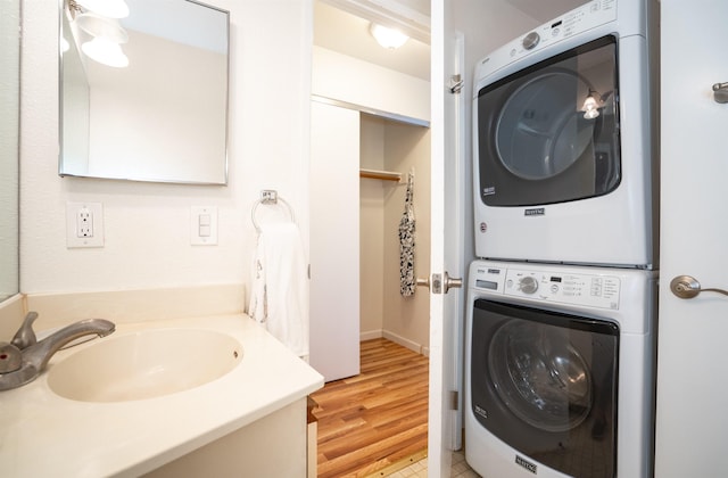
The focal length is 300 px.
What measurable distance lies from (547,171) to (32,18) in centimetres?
171

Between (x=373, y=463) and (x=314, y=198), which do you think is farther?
(x=314, y=198)

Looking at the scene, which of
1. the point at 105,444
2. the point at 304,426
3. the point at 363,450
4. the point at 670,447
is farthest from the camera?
the point at 363,450

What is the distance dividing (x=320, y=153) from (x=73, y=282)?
1615mm

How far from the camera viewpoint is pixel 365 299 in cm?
313

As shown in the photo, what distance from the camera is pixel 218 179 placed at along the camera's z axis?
3.59 ft

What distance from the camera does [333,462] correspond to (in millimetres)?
1431

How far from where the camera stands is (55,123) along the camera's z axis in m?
0.88

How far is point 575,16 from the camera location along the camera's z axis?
3.48 feet

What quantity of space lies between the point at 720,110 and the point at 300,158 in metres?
1.25

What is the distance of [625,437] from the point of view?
88cm

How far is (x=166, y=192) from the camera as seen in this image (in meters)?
1.03

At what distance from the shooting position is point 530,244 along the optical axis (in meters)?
1.18

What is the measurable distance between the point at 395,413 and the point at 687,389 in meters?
1.43

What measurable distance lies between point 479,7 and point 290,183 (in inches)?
56.7

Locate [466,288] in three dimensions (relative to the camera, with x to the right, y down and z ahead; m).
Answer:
(0.52, 0.25, 1.49)

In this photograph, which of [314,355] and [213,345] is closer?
[213,345]

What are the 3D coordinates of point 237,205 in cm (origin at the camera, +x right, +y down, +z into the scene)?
(-48, -13, 113)

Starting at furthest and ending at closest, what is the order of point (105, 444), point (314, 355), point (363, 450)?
point (314, 355) > point (363, 450) > point (105, 444)

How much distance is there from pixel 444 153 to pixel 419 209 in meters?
1.90

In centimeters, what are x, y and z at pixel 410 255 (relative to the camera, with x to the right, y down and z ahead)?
(43, 16, 279)

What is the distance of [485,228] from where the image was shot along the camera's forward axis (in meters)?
1.35

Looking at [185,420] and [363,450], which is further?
[363,450]
